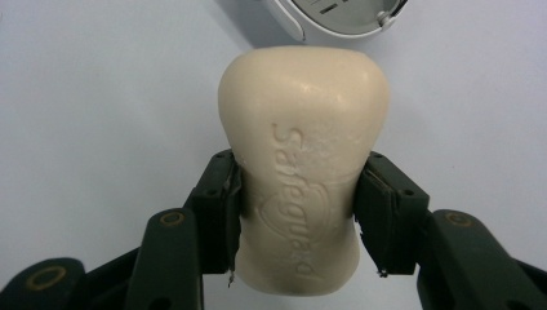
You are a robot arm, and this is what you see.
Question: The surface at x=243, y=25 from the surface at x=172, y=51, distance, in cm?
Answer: Roughly 5.4 centimeters in a straight line.

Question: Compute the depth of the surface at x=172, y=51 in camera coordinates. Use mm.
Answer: 198 millimeters, roughly.

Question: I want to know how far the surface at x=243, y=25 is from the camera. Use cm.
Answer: 20.4 centimeters from the camera.

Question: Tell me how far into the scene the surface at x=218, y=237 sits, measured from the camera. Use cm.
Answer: Roughly 7.3 centimeters.

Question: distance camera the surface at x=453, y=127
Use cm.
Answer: That's 20.6 centimeters.

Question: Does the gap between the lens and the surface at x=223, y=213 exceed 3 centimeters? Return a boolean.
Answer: true

